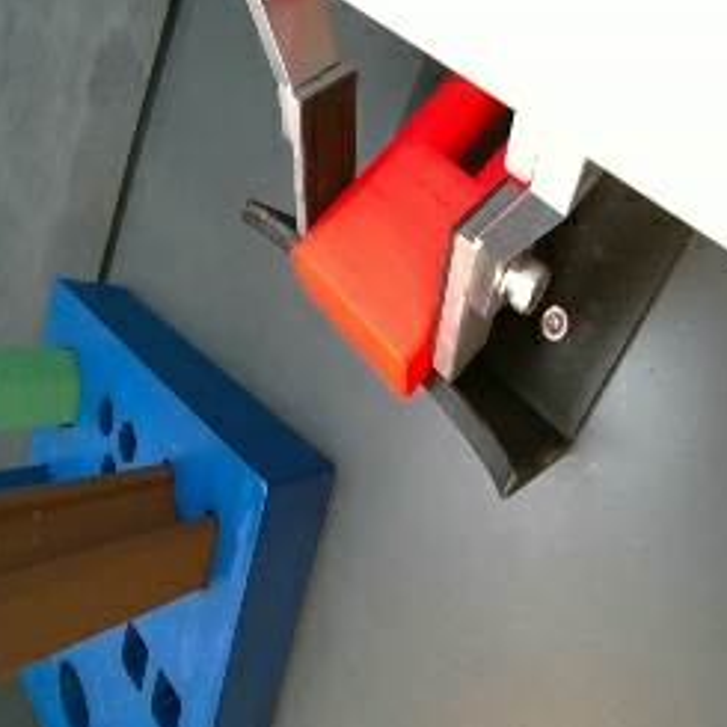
Report the depth value at the spot at pixel x=37, y=675.
328 mm
Camera distance of the spot at pixel x=541, y=176?
102 mm
How far does the spot at pixel x=443, y=692 lie from the point of view of this shot?
207 mm
From the camera, how far is the spot at pixel x=7, y=452?
402 mm
Please tell me the depth of the spot at pixel x=443, y=502 as seen from the camera.
209 mm
Roughly how far is the spot at pixel x=541, y=176 from the spot at pixel x=520, y=146 in the actual scene?
7 mm
